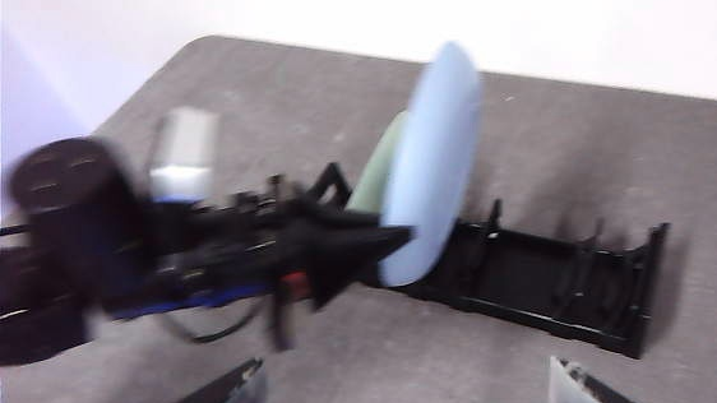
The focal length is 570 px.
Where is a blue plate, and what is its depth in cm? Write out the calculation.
Position in the image: (433, 165)
Opposite edges: (399, 284), (462, 48)
Span in the image = √((462 − 399)² + (284 − 48)²) = 244 px
Actual span ≈ 19.8 cm
Depth = focal length × actual span ÷ span in the image = 570 × 19.8 ÷ 244 = 46.3 cm
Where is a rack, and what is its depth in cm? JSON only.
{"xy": [561, 279], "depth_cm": 63.6}
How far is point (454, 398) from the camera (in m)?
0.59
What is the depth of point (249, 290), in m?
0.40
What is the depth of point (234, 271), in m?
0.39
